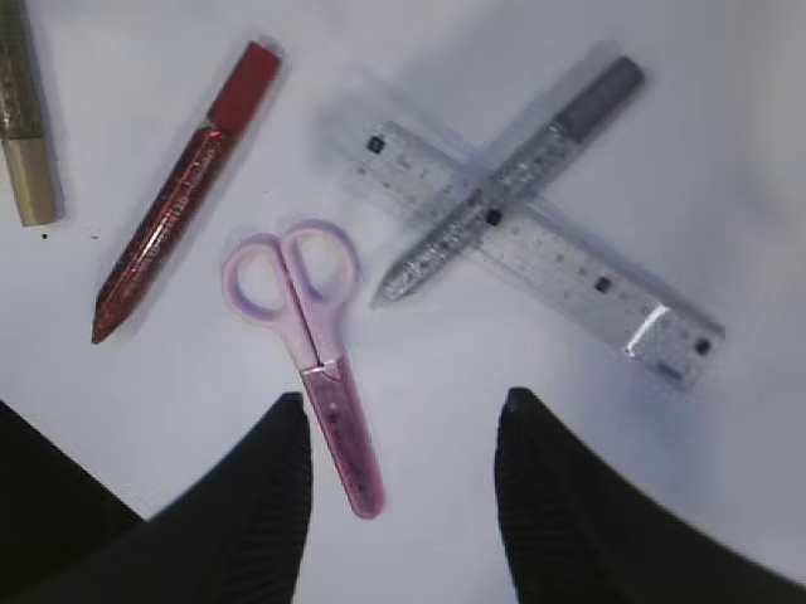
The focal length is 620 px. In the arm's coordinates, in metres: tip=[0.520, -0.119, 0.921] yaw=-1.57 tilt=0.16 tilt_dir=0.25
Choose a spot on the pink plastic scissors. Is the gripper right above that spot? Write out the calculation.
Pink plastic scissors: pixel (306, 321)
Going straight down, the gripper lands at: (406, 262)
Offset right in the image ≈ -0.040 m
Offset up in the image ≈ -0.026 m
Image right, in the arm's axes = (cos(yaw), sin(yaw)) = (cos(-1.57), sin(-1.57)) = (0.001, -1.000)
Image up, in the arm's axes = (-sin(yaw), cos(yaw)) = (1.000, 0.001)
Move = offset right · image right + offset up · image up = -0.040 · (0.001, -1.000) + (-0.026) · (1.000, 0.001) = (-0.026, 0.040) m
New position = tip + move = (0.520, -0.119) + (-0.026, 0.040) = (0.494, -0.079) m
Distance to move = √((-0.026)² + 0.040²) = 0.048 m
Lined up (within 0.02 m)? 0.048 ≥ 0.02, so no
